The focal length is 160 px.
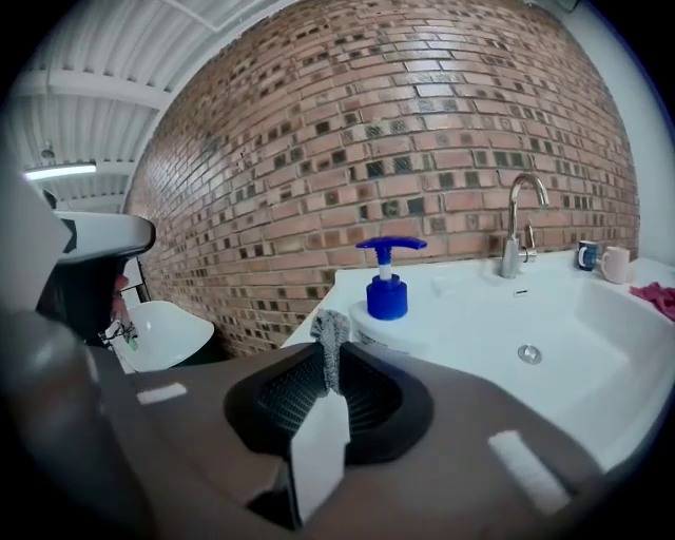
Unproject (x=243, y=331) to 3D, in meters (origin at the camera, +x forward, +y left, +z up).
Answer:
(0.760, 0.497, -0.359)

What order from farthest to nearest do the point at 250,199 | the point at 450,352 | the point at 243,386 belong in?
the point at 250,199 → the point at 450,352 → the point at 243,386

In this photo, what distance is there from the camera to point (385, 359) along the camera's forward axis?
0.080 meters

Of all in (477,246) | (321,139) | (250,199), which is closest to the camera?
(477,246)

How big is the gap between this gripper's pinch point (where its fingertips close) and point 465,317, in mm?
335

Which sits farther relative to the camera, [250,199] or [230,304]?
[230,304]

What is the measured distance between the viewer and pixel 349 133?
15.33 inches

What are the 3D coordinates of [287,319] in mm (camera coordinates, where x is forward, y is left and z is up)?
(629, 197, -222)

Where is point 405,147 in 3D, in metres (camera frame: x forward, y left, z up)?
(0.357, -0.194, 0.326)

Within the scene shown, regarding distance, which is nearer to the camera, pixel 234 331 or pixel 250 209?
pixel 250 209

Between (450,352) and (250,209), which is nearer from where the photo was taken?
(450,352)

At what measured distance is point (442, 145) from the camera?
12.74 inches

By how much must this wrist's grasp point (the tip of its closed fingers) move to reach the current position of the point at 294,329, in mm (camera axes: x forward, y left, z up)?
(525, 161, -216)

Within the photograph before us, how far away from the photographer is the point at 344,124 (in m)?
0.386

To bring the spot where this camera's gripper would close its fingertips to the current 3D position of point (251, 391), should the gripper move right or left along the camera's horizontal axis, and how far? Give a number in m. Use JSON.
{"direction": "left", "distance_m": 0.026}

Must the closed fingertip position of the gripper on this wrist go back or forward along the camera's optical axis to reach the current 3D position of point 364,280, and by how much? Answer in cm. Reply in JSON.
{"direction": "forward", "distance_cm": 34.9}

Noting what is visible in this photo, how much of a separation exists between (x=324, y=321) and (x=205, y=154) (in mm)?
989

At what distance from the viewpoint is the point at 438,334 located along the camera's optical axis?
0.257 meters

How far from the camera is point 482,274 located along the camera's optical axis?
13.23 inches

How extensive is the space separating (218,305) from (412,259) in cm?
97.9

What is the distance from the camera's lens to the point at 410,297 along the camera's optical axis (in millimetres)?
360

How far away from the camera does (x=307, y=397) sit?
0.083 m

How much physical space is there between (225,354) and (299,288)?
0.929 metres

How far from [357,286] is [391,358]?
0.374m

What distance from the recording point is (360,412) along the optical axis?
0.251 ft

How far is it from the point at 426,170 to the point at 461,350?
0.434 m

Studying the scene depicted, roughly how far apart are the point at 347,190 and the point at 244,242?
45.7 cm
